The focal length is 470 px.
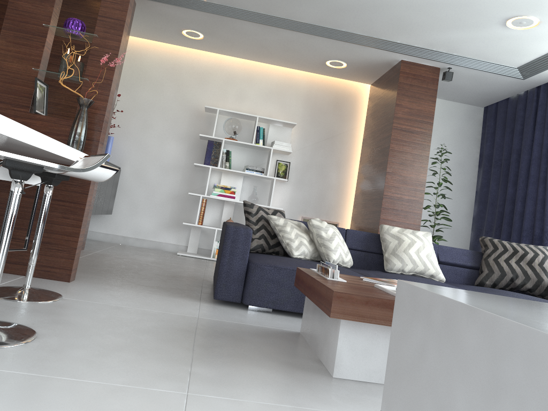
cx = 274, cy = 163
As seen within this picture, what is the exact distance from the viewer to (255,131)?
579cm

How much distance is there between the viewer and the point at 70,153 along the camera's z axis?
92.4 inches

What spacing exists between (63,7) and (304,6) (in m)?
2.19

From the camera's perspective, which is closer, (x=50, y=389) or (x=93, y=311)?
(x=50, y=389)

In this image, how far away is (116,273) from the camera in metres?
3.48

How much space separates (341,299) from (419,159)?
3.64 meters

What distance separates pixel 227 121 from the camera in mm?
5828

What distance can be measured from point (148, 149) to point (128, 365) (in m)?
4.53

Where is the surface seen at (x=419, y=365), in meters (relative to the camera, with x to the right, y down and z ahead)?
(0.18, 0.25, 0.59)

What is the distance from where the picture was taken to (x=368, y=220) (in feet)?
17.6

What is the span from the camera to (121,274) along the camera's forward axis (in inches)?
137

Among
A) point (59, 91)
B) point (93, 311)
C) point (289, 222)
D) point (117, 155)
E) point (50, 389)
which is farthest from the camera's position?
point (117, 155)

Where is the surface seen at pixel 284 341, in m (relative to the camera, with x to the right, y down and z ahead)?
(0.05, 0.87, 2.29)

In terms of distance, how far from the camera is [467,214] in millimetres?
6238

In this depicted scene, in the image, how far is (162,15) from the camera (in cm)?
511

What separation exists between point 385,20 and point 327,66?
4.95 ft

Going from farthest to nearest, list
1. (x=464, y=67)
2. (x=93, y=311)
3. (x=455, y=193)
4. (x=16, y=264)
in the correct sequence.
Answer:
1. (x=455, y=193)
2. (x=464, y=67)
3. (x=16, y=264)
4. (x=93, y=311)

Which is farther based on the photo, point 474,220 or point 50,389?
point 474,220

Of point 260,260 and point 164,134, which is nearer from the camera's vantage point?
point 260,260

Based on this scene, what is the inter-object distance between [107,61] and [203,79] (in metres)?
3.10

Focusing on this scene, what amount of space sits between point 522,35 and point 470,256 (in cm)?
201

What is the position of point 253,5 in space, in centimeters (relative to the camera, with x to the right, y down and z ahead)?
(-19, -150, 449)

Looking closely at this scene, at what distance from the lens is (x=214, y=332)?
88.3 inches
